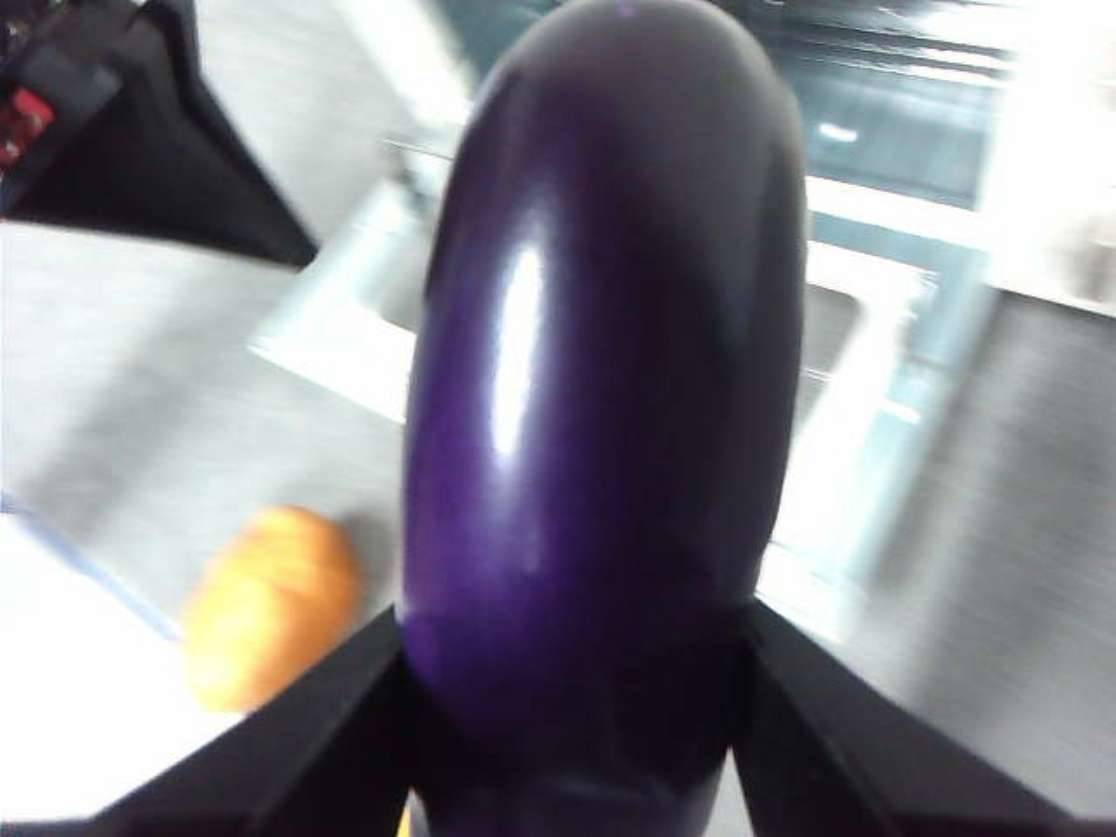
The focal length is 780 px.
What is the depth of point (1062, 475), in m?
0.304
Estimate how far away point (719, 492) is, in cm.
8.2
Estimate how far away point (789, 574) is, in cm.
31.5
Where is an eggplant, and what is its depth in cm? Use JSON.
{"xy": [602, 382], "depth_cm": 7.6}
